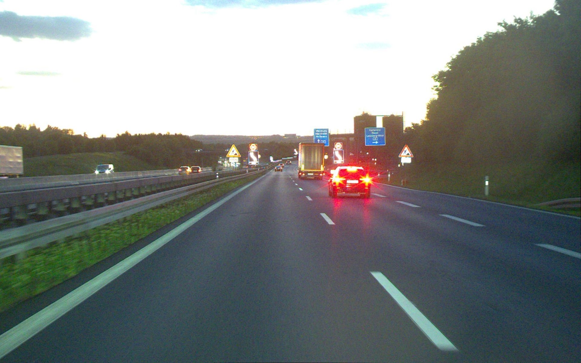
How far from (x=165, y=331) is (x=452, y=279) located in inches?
215

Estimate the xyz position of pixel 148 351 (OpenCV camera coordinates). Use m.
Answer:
(-1.15, 1.41, 8.49)

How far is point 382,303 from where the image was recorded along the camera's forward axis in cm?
1138

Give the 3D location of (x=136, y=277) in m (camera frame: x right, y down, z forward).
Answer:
(-2.05, 1.33, 13.98)

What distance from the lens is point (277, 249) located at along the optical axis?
18514 millimetres

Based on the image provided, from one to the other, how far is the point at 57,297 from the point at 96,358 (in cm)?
409

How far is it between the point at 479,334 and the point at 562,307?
2.09 meters

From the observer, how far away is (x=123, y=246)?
18491 mm

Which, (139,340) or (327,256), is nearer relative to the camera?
(139,340)

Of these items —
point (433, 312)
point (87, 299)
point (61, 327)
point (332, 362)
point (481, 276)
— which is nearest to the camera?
point (332, 362)

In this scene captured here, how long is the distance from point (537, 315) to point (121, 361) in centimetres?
465

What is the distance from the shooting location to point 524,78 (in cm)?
6667

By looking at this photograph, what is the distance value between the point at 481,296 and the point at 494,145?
6033 centimetres

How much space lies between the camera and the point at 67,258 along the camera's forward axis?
15.2 meters

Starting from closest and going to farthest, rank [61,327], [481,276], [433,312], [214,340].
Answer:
[214,340], [61,327], [433,312], [481,276]

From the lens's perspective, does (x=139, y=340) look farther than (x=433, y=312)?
No

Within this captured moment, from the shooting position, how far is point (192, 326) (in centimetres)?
988

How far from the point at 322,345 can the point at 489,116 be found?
2699 inches

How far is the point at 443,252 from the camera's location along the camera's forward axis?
17920mm

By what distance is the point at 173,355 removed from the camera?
27.2ft

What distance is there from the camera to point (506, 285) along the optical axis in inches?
518

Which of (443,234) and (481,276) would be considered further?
(443,234)

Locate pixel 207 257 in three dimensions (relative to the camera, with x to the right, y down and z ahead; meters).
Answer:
(-1.32, 1.29, 16.80)
